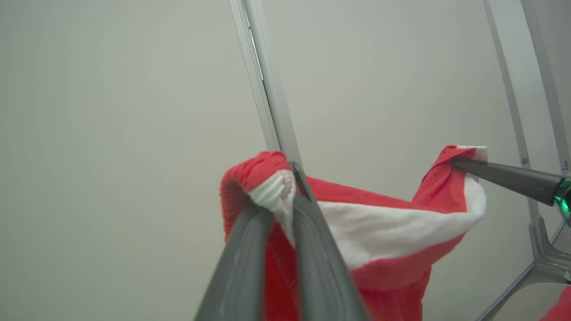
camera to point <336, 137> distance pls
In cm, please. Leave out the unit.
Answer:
50.5
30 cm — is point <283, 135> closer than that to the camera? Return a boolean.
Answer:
false
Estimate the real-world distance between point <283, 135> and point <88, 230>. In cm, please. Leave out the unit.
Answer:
36.2
